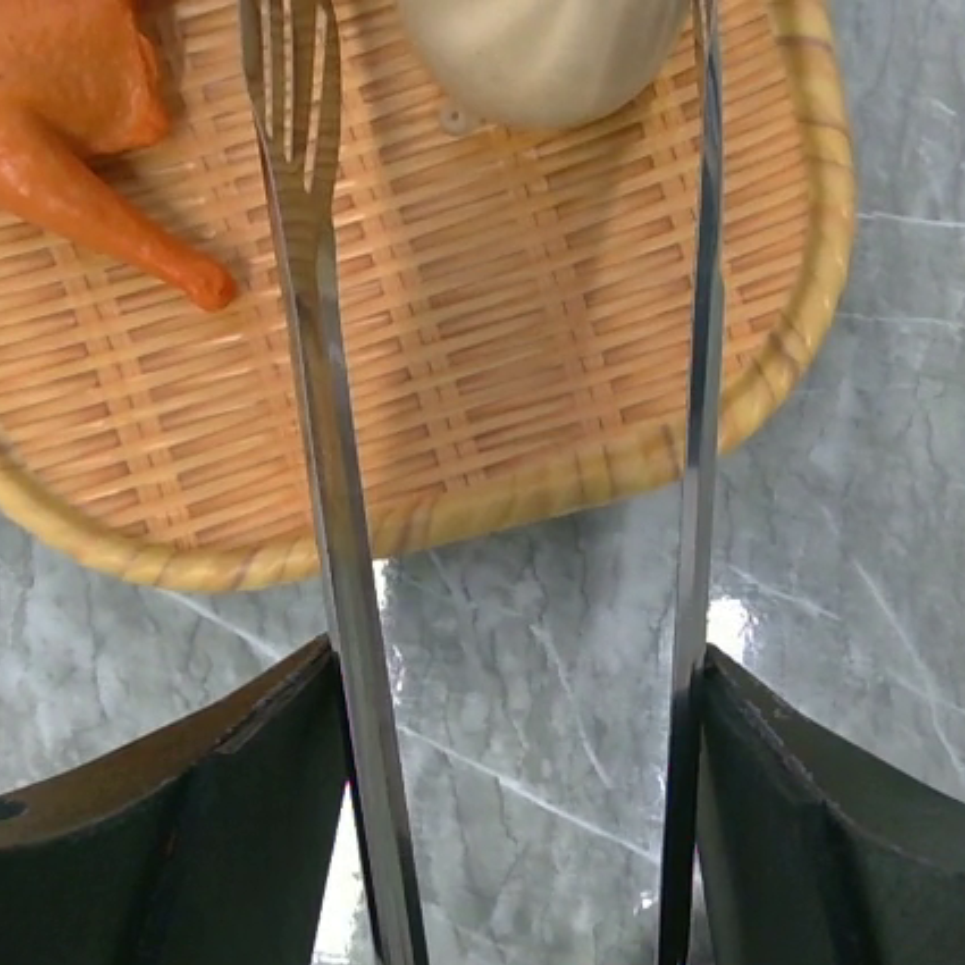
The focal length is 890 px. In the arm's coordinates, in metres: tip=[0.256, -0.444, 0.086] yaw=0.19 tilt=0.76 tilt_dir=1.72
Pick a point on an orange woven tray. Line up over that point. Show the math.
Orange woven tray: at (516, 262)
Where the gripper would land: (522, 589)
Error right in the picture ≈ -0.001 m
Error up in the picture ≈ 0.075 m
Picture right, in the arm's axes = (cos(yaw), sin(yaw)) = (cos(0.19), sin(0.19)) = (0.982, 0.189)
Picture up, in the arm's axes = (-sin(yaw), cos(yaw)) = (-0.189, 0.982)
Move = error right · picture right + error up · picture up = -0.001 · (0.982, 0.189) + 0.075 · (-0.189, 0.982) = (-0.015, 0.073) m
Target = tip + move = (0.256, -0.444) + (-0.015, 0.073) = (0.241, -0.371) m
Length of the move = √((-0.015)² + 0.073²) = 0.075 m
Lined up already (within 0.02 m)? 0.075 ≥ 0.02, so no
